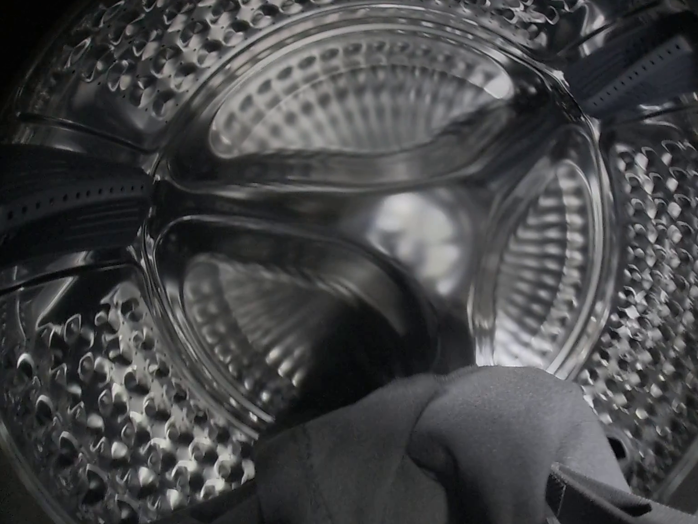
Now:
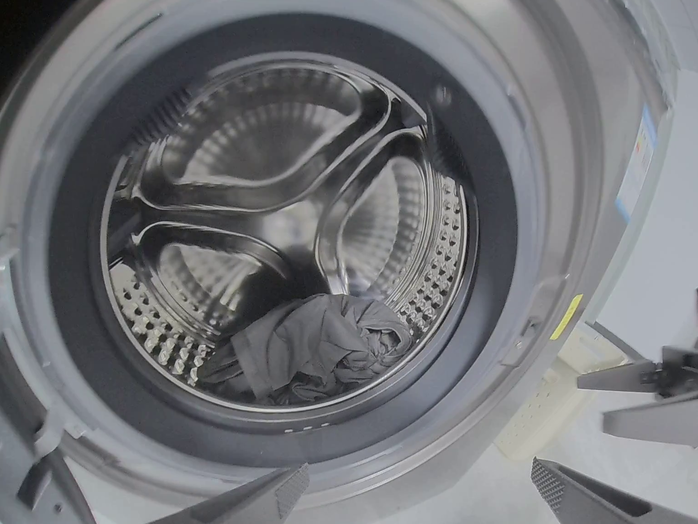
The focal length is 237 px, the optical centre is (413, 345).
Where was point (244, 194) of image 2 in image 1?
[341, 168]
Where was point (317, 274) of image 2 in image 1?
[462, 333]
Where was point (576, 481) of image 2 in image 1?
on the gripper
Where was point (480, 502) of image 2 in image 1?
out of view
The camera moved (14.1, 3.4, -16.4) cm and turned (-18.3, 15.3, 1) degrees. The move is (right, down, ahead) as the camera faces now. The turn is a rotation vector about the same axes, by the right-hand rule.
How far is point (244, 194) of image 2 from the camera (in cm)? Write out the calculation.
Same point in image 1: (341, 168)
Lens distortion: too large to triangulate
Depth by eye ≈ 24.7 cm
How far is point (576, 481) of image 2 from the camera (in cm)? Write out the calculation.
Same point in image 1: it moves with the camera, so can't triangulate
Depth by eye ≈ 6.6 cm
